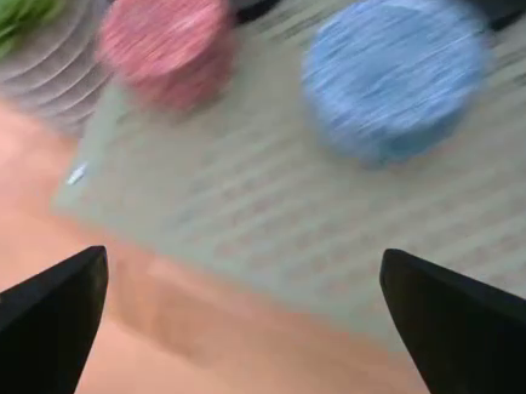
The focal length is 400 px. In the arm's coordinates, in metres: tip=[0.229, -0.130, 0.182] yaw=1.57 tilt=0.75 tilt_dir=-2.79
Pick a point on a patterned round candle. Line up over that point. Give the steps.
Patterned round candle: at (395, 66)
Going straight down, the gripper lands at: (283, 290)
Offset right in the image: about 0.051 m
Offset up in the image: about 0.075 m
Image right, in the arm's axes = (cos(yaw), sin(yaw)) = (cos(1.57), sin(1.57)) = (0.001, 1.000)
Image up, in the arm's axes = (-sin(yaw), cos(yaw)) = (-1.000, 0.001)
Move = offset right * image right + offset up * image up = 0.051 * (0.001, 1.000) + 0.075 * (-1.000, 0.001) = (-0.075, 0.051) m
Target = tip + move = (0.229, -0.130) + (-0.075, 0.051) = (0.154, -0.079) m
Distance to move = sqrt((-0.075)^2 + 0.051^2) = 0.091 m
Lined up before the move (within 0.02 m)? 0.091 >= 0.02, so no
